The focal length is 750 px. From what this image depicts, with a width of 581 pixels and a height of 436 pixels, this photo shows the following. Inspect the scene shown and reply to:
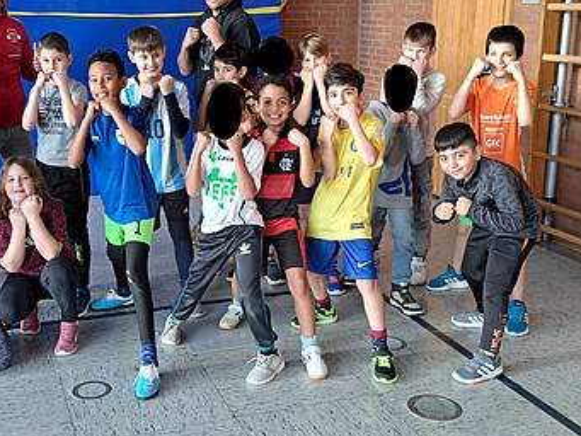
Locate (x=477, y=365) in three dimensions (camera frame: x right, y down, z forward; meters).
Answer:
(0.78, 0.61, 3.30)

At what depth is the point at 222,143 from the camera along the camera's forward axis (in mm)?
2931

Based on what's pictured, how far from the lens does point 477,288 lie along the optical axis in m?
3.43

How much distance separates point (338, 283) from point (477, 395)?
118cm

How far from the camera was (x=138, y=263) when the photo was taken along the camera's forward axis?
3.10m

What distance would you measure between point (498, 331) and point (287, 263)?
94 cm

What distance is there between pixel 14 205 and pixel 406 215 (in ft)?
6.40

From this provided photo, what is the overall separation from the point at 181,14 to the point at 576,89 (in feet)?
10.0

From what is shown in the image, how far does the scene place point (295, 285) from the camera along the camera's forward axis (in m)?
3.14

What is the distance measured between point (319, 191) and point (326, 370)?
0.76 meters

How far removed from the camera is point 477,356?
335 centimetres

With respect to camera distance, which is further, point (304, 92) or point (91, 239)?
point (91, 239)

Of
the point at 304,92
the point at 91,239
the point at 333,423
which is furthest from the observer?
the point at 91,239

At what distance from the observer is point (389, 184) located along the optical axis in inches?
153

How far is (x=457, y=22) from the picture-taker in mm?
5909

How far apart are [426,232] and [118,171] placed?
1.80 m

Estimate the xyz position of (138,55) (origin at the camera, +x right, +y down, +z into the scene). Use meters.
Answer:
(-0.64, -0.69, 3.12)

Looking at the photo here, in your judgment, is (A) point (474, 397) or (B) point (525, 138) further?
(B) point (525, 138)

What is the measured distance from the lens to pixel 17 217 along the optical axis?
10.6 ft

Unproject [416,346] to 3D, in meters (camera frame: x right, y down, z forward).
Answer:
(0.57, 0.59, 3.60)

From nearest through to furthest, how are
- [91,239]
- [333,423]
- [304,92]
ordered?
[333,423]
[304,92]
[91,239]

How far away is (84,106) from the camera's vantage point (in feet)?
11.3

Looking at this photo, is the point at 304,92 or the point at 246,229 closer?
the point at 246,229
